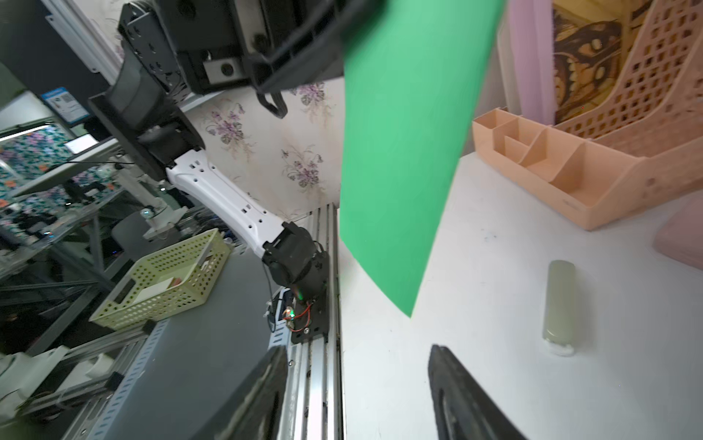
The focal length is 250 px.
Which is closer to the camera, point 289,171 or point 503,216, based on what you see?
point 503,216

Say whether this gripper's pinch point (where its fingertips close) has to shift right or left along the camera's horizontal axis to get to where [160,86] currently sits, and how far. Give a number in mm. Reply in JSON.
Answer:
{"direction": "left", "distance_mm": 212}

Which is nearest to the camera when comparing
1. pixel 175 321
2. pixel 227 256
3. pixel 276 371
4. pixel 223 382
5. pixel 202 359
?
pixel 276 371

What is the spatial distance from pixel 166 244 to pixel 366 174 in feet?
4.510

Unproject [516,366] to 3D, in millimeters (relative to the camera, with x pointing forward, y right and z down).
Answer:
(295, 195, 165)

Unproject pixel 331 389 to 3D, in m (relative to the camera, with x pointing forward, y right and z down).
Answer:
(0.356, -0.032, 0.230)

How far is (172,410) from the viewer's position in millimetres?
429

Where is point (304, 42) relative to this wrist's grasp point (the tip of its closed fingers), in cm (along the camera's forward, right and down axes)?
(0.0, -2.0, -11.4)

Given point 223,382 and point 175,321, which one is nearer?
point 223,382

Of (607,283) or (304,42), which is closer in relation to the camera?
(304,42)

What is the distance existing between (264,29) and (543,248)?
1.515 ft

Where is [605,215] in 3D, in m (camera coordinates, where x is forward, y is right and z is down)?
(0.369, 0.377, -0.005)

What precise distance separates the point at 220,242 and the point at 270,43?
2.453 feet

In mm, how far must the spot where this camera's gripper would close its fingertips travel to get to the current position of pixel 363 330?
335

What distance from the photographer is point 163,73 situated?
9.78 inches

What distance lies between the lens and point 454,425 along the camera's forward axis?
7.8cm

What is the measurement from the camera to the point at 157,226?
112.0 centimetres

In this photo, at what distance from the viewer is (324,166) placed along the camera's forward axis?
71.7 centimetres

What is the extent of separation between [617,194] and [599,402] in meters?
0.263

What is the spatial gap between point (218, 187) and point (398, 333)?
35.9 centimetres

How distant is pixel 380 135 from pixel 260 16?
7.3 centimetres

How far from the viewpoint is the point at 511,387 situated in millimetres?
283

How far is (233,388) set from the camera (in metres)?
0.414

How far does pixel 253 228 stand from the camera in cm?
40.8

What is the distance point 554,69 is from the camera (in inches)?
17.59

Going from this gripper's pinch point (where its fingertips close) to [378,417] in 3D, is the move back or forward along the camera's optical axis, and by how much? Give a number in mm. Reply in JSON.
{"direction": "forward", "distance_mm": 216}

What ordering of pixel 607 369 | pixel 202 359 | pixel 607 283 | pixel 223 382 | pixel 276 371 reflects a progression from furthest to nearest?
pixel 202 359 → pixel 223 382 → pixel 607 283 → pixel 607 369 → pixel 276 371
